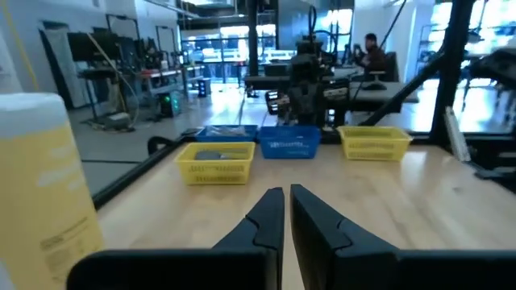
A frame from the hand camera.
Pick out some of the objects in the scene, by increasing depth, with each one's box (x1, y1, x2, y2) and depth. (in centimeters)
1. yellow wipes canister: [0, 93, 103, 290], 25.6 cm
2. yellow plastic basket: [174, 142, 256, 184], 51.3 cm
3. yellow plastic basket: [338, 126, 412, 161], 58.9 cm
4. blue plastic basket: [196, 125, 258, 143], 71.3 cm
5. black computer monitor: [68, 32, 121, 61], 333.9 cm

